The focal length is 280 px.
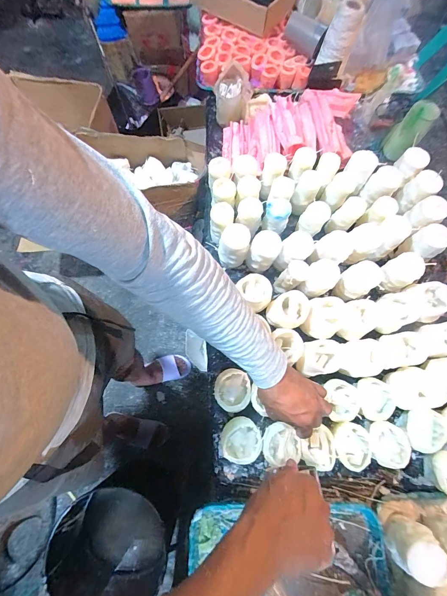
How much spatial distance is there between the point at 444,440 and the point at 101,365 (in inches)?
25.66

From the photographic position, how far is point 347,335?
0.58 m

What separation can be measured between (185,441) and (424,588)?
86.8cm

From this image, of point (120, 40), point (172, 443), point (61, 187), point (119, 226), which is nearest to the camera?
point (61, 187)

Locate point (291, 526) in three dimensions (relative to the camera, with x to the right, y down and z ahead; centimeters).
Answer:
(7.2, 24.2, 30.2)

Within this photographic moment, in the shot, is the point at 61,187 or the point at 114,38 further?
the point at 114,38

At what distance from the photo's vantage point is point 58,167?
0.20 meters

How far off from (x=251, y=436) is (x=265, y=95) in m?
0.84

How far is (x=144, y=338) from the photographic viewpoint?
4.249ft

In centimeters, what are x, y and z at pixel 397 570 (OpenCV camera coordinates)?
(30.6, 47.9, 49.9)

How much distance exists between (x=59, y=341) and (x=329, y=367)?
47.3cm

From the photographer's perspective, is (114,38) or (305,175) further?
(114,38)

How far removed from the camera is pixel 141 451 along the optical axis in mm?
1140

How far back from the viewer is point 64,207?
0.703 feet

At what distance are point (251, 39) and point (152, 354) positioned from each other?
3.824ft

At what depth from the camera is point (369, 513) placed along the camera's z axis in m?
0.53

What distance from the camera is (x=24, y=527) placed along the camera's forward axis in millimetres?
1064

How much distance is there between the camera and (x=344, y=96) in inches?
29.64

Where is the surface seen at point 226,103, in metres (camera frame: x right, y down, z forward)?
(0.008, -0.492, 0.716)

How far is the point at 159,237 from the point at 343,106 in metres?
0.74

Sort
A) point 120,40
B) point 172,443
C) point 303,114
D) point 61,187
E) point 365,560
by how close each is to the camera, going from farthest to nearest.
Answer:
1. point 120,40
2. point 172,443
3. point 303,114
4. point 365,560
5. point 61,187

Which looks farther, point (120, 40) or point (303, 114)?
point (120, 40)

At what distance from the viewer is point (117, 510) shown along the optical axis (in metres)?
1.02
